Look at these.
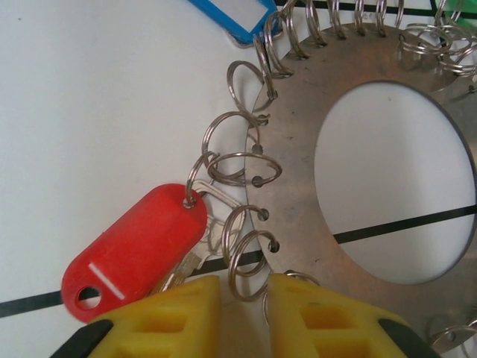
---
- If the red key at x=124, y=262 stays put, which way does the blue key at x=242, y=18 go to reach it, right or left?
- left
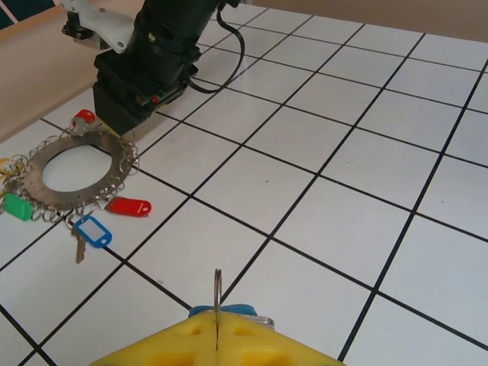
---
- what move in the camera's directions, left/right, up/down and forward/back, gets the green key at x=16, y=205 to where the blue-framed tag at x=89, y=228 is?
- 0.09 metres right / 0.02 metres down / 0.02 metres back
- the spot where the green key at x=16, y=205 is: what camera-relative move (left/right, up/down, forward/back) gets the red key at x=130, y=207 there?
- 0.13 metres left / 0.00 metres up / 0.02 metres forward
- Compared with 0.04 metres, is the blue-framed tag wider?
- no
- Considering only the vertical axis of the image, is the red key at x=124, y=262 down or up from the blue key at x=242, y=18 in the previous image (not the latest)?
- down
